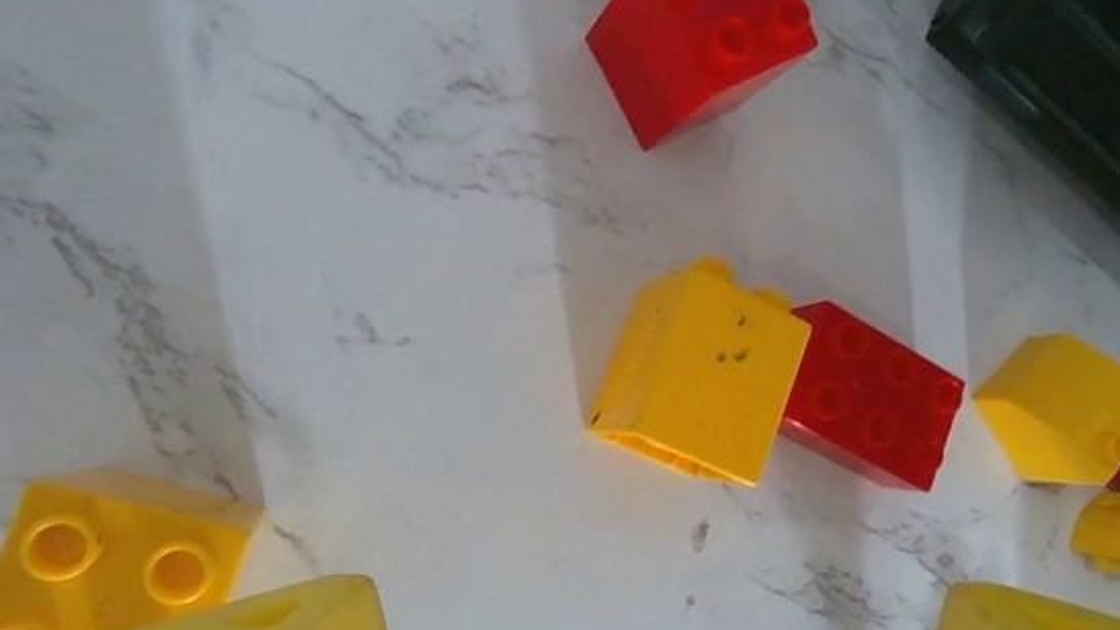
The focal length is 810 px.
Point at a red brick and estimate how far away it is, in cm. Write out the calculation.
Position in the image: (872, 395)
Opposite edges: (832, 457), (894, 338)
Size in pixels = √((894 − 832)² + (457 − 338)²) = 134 px
True size ≈ 3.4 cm
Distance from the camera = focal length × true size / size in pixels = 810 × 3.4 / 134 = 20.6 cm
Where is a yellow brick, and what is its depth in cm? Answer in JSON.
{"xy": [113, 548], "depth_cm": 12.3}
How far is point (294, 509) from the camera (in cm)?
16.6
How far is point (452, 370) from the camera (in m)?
0.180
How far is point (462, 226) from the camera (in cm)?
18.3
